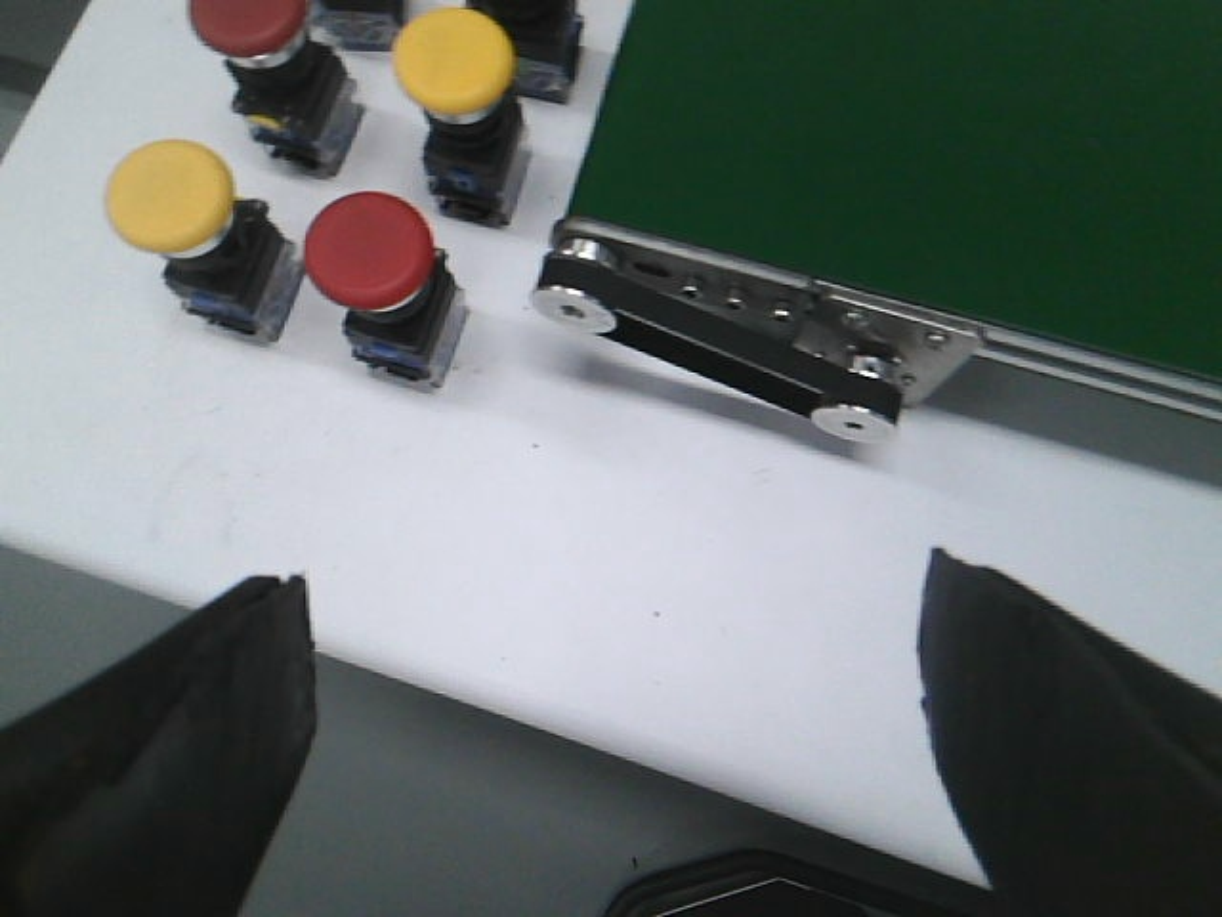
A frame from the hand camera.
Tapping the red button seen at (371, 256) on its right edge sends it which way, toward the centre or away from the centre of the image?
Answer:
away from the centre
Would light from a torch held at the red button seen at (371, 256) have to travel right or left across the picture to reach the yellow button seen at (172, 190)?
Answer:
left
